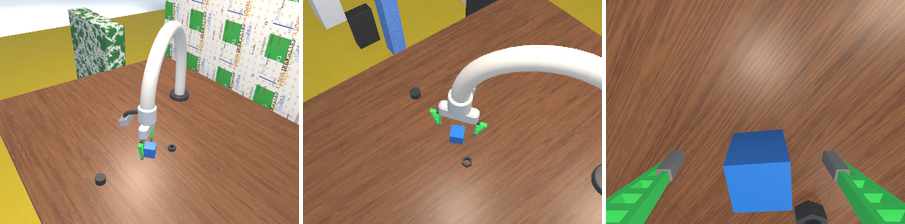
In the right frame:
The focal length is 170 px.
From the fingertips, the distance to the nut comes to 8 centimetres.
